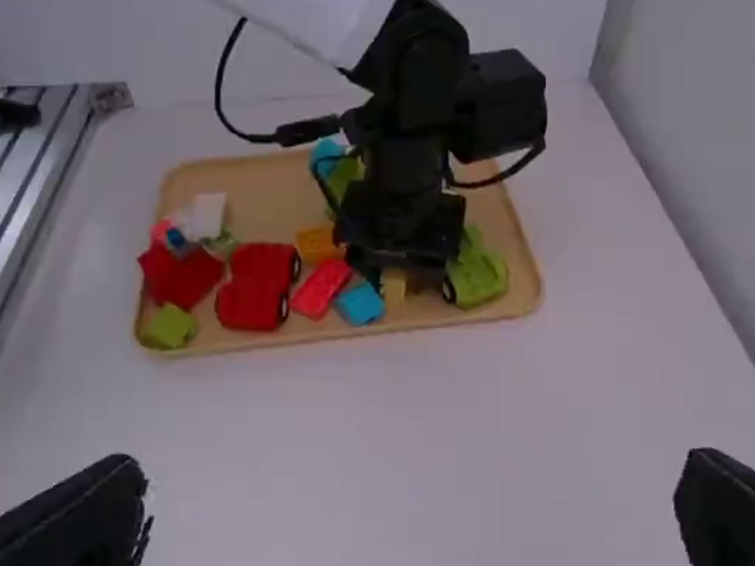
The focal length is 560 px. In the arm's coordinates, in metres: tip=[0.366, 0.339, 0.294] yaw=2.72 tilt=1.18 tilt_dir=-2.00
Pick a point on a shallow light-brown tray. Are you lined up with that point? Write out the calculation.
Shallow light-brown tray: pixel (417, 313)
Spot straight below the gripper: below the picture
Gap right in the picture ≈ 0.009 m
Gap up in the picture ≈ 0.288 m
Picture right, in the arm's axes = (cos(yaw), sin(yaw)) = (cos(2.72), sin(2.72)) = (-0.912, 0.409)
Picture up, in the arm's axes = (-sin(yaw), cos(yaw)) = (-0.409, -0.912)
Move = gap right × picture right + gap up × picture up = 0.009 × (-0.912, 0.409) + 0.288 × (-0.409, -0.912) = (-0.126, -0.259) m
Target = tip + move = (0.366, 0.339) + (-0.126, -0.259) = (0.240, 0.080) m
Length of the move = √((-0.126)² + (-0.259)²) = 0.288 m
Lined up (within 0.02 m)? 0.288 ≥ 0.02, so no
